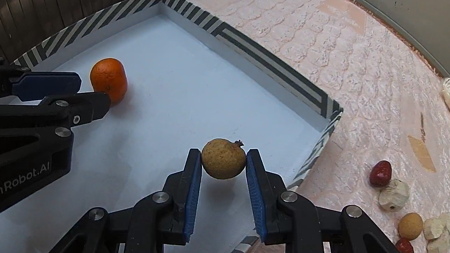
In image coordinates where x increases rightward, what sign, positive or negative, does the horizontal displacement from the pink quilted bedcover at pixel (387, 91) to the rough yellow-brown fruit at pixel (224, 158) have? Return JSON. Answer: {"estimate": "negative"}
If the two were slid sideways, each keeping its distance from the camera, until they overlapped in the picture, which of the rough yellow-brown fruit at pixel (224, 158) or the pink quilted bedcover at pixel (387, 91) would be on top? Return JSON. Answer: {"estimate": "the rough yellow-brown fruit"}
The pink quilted bedcover at pixel (387, 91) lands on which side, left or right, if the image is flipped side-to-side? Return JSON. Answer: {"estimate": "left"}
If the aim is to nudge the rough yellow-brown fruit at pixel (224, 158) so it ends up further from the dark red fruit at pixel (381, 173), should the gripper contact the rough yellow-brown fruit at pixel (224, 158) on its left or right side from the camera's perspective? Return JSON. Answer: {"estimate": "right"}
Imagine walking toward the camera from a point far beyond both objects along its line of sight. Which would you reach second, the pink quilted bedcover at pixel (387, 91) or the dark red fruit at pixel (381, 173)? Return JSON. Answer: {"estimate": "the dark red fruit"}
